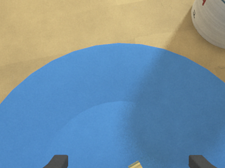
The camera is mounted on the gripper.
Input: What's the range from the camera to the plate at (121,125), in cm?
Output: 17.0 cm
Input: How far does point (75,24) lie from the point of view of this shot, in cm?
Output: 20.6 cm
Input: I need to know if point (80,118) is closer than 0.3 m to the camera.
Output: yep
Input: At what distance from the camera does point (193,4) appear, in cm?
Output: 19.2 cm
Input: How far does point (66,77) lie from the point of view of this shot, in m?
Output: 0.174 m
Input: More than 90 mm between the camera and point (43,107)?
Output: yep
